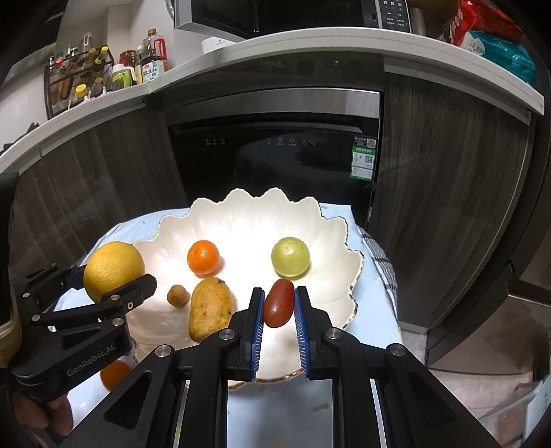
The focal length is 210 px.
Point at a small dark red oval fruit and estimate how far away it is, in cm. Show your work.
Position in the image: (278, 303)
Edges: (278, 279), (278, 327)
Size in pixels = 327 - 279 = 48 px
True size ≈ 2.7 cm
Depth = focal length × true size / size in pixels = 210 × 2.7 / 48 = 11.8 cm
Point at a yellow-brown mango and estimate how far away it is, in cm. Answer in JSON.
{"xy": [210, 308], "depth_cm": 19.8}
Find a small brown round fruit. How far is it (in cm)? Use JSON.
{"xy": [177, 295], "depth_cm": 23.1}
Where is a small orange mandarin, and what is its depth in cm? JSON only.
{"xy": [203, 257], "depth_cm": 26.0}
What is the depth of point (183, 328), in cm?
21.2
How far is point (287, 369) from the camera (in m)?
0.131
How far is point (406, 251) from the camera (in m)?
0.430
